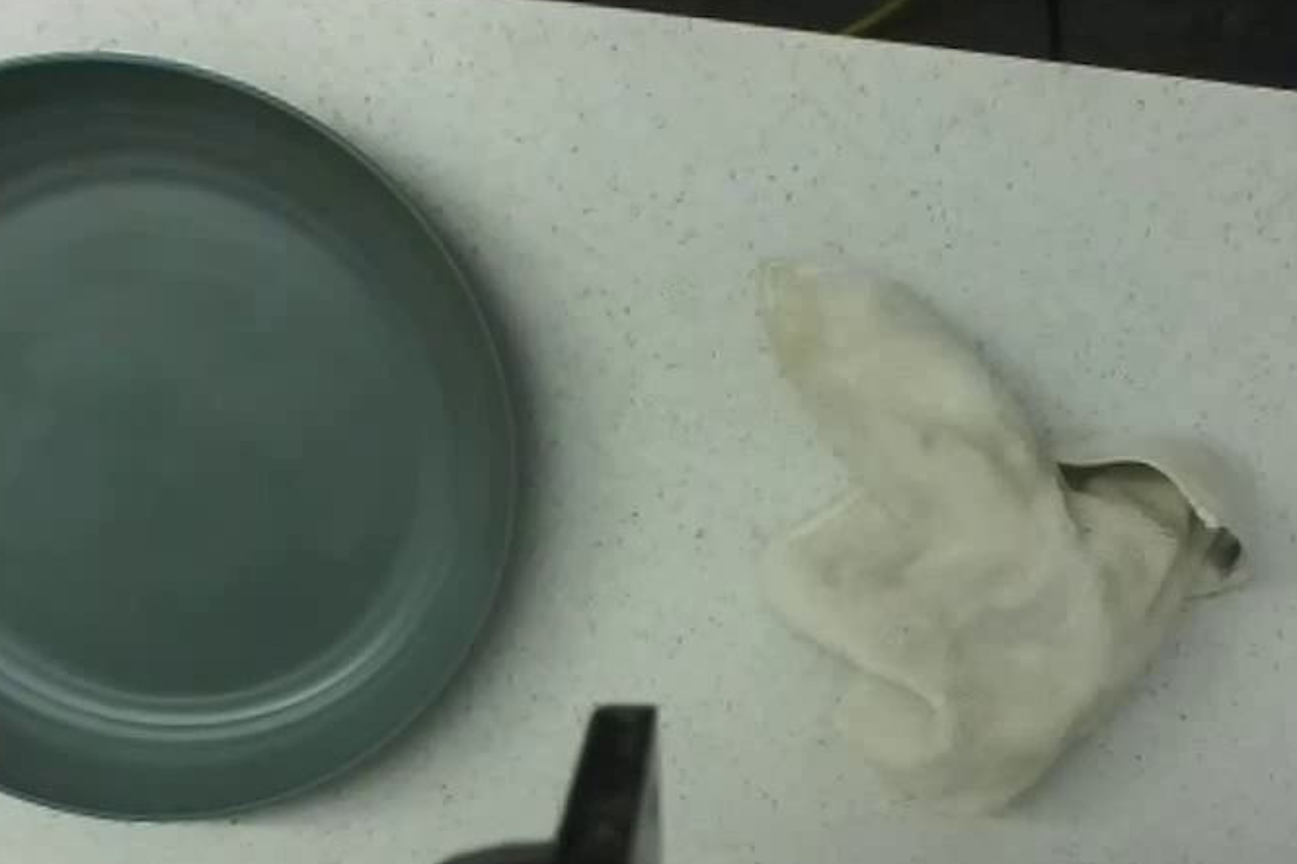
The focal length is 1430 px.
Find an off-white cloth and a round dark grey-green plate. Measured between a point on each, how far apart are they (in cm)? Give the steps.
Off-white cloth: at (993, 578), depth ≈ 49.5 cm
Round dark grey-green plate: at (125, 435), depth ≈ 49.6 cm
Offset across the image ≈ 30.5 cm
Depth offset = 49.6 - 49.5 = 0.1 cm
Straight-line distance = √(offset across the image² + depth offset²) = √(30.5² + 0.1²) = 30.5 cm
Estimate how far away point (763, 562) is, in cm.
51.7
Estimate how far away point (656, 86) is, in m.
0.48
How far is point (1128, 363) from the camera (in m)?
0.51
